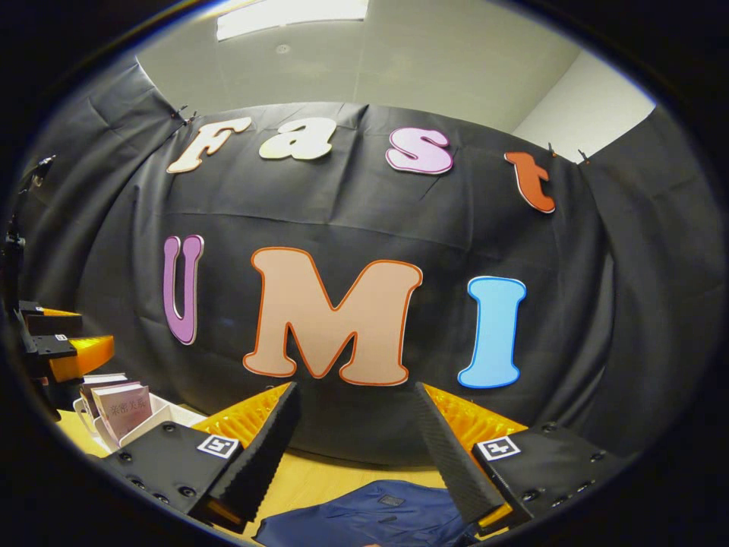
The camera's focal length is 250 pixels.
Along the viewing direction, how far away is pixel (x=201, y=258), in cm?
46.9

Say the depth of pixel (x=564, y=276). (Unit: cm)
47.6

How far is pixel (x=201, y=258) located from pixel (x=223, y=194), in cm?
18.3

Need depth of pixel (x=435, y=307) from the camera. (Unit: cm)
48.6

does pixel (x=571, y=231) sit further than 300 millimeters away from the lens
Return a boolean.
True

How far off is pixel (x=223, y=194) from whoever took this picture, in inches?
19.5

